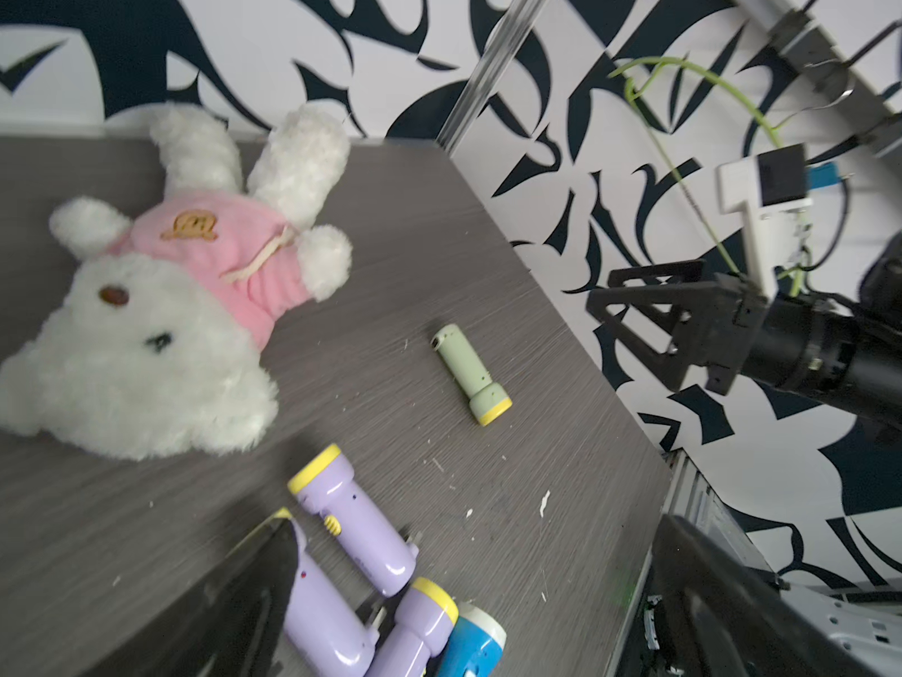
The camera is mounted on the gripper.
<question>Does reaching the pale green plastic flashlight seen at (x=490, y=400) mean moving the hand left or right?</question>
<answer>right</answer>
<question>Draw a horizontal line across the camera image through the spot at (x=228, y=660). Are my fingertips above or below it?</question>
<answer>above</answer>
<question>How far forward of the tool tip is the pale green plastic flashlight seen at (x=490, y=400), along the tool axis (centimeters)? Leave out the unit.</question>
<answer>30.0</answer>
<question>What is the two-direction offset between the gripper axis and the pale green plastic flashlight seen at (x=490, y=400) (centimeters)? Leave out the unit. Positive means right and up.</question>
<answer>(2.6, -18.9)</answer>
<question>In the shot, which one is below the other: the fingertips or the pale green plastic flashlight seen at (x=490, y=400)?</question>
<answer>the fingertips</answer>
